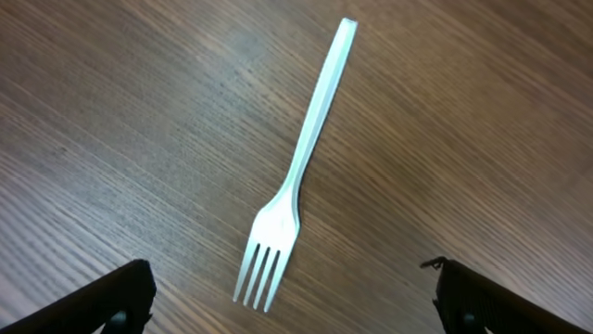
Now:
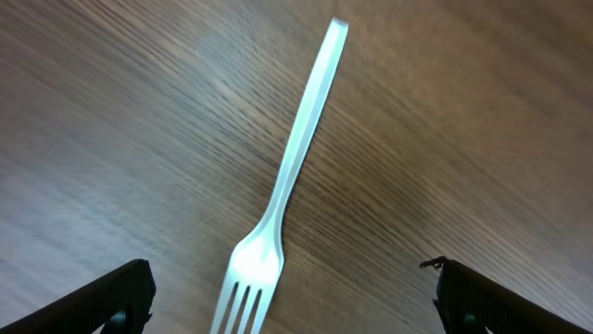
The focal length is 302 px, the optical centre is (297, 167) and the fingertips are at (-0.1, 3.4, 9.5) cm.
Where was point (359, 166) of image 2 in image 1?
[366, 144]
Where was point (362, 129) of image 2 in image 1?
[368, 112]
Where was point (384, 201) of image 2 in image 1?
[388, 176]
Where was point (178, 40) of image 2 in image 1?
[210, 35]
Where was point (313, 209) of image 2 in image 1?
[325, 182]
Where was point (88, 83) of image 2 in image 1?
[134, 71]
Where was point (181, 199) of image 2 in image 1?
[211, 172]
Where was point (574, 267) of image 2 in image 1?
[557, 236]
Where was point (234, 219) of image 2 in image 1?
[257, 190]
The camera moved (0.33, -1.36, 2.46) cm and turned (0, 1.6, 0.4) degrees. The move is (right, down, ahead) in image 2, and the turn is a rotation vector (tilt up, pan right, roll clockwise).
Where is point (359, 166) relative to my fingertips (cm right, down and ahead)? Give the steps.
Match in image 1: (366, 144)
Lens distortion: small
With the camera's turn undone = (366, 144) rotated by (0, -1.6, -0.4) degrees = (357, 144)
Shift in y = 144 − 166 = -22 px
Pixels from centre = 144 − 167 = -23 px
Depth = (focal length × move down − pixels from centre × move ahead) ÷ shift = (302 × (-1.36) − (-23) × 2.46) ÷ (-22) = (-410.72 − (-56.58)) ÷ (-22) = -354.14 ÷ (-22) = 16.1 cm
Right of the camera = (x − centre x) × depth ÷ focal length = (359 − 297) × 16.1 ÷ 302 = 3.3 cm
Down from the camera = (y − centre y) × depth ÷ focal length = (166 − 167) × 16.1 ÷ 302 = -0.1 cm
From the fingertips = (right, down, depth) − fingertips = (3.3, -0.1, 16.1) − (-0.1, 3.4, 9.5) = (3.4, -3.5, 6.6) cm
Would the fingertips close on that exact spot? no
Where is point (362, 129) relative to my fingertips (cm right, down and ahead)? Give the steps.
Match in image 1: (368, 112)
Lens distortion: small
With the camera's turn undone = (368, 112) rotated by (0, -1.6, -0.4) degrees = (359, 112)
Shift in y = 112 − 129 = -17 px
Pixels from centre = 112 − 167 = -55 px
Depth = (focal length × move down − pixels from centre × move ahead) ÷ shift = (302 × (-1.36) − (-55) × 2.46) ÷ (-17) = (-410.72 − (-135.3)) ÷ (-17) = -275.42 ÷ (-17) = 16.2 cm
Right of the camera = (x − centre x) × depth ÷ focal length = (362 − 297) × 16.2 ÷ 302 = 3.5 cm
Down from the camera = (y − centre y) × depth ÷ focal length = (129 − 167) × 16.2 ÷ 302 = -2.0 cm
From the fingertips = (right, down, depth) − fingertips = (3.5, -2.0, 16.2) − (-0.1, 3.4, 9.5) = (3.6, -5.4, 6.7) cm
Would the fingertips close on that exact spot? no
